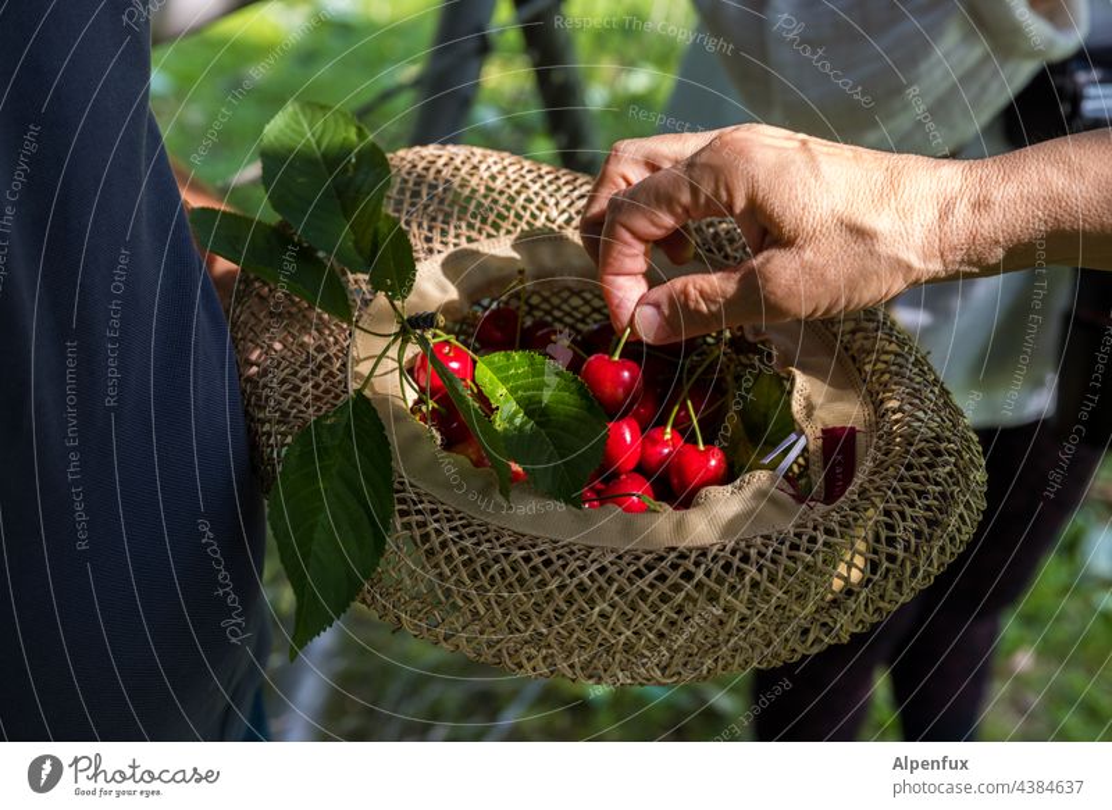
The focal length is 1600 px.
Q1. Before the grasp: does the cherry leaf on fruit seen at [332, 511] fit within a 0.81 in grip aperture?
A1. No

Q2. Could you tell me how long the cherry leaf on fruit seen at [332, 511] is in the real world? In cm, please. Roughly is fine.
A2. Estimated 10 cm.

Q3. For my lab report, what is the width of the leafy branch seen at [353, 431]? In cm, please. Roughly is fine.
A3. The leafy branch seen at [353, 431]: about 11 cm.

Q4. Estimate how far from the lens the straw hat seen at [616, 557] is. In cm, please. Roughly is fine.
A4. It's 59 cm away.

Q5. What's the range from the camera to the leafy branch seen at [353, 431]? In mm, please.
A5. The leafy branch seen at [353, 431] sits about 607 mm away.

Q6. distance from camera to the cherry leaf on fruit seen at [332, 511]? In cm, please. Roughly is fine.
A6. 60 cm.

